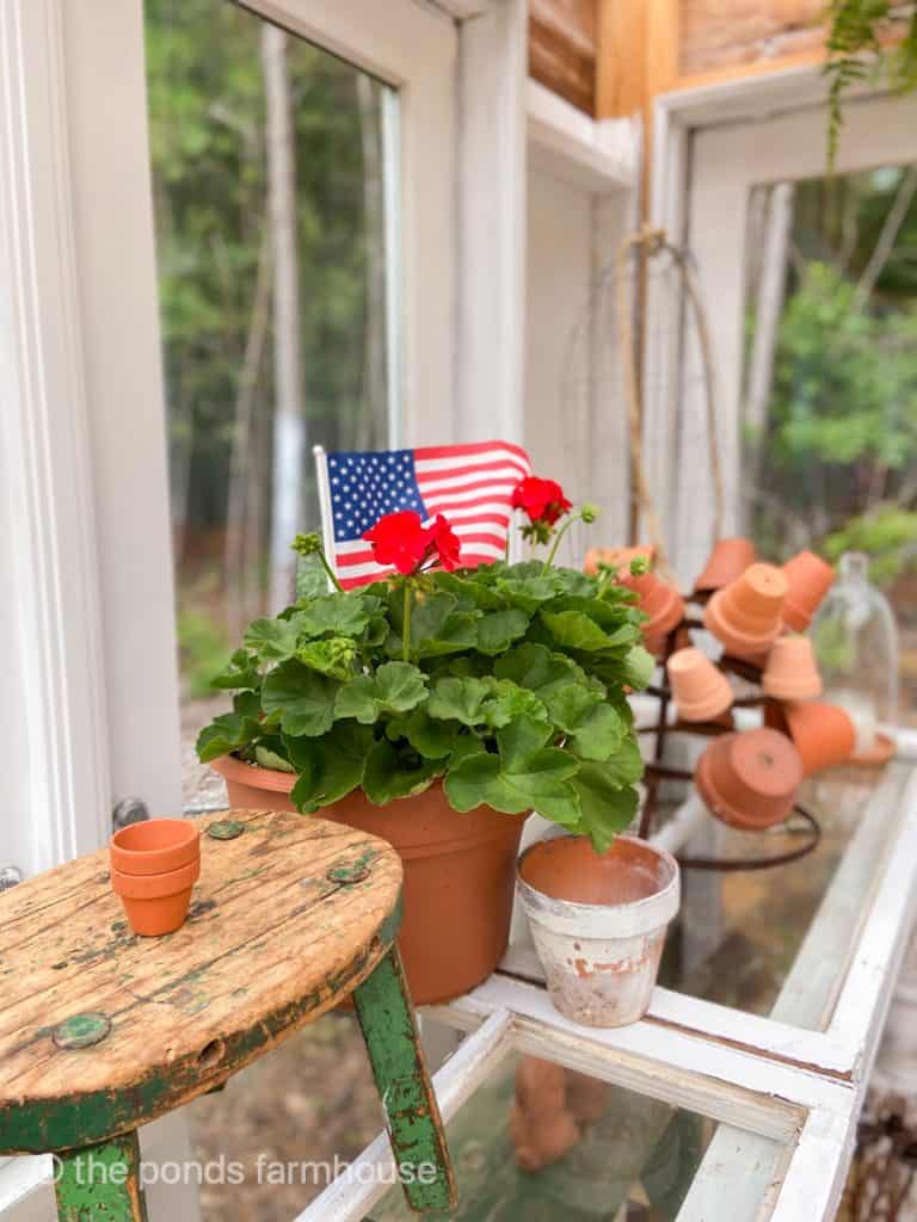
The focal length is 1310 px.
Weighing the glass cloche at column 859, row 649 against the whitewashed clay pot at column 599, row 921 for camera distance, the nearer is the whitewashed clay pot.
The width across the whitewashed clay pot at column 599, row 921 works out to 130 mm.
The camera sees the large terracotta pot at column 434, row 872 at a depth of 879 mm.
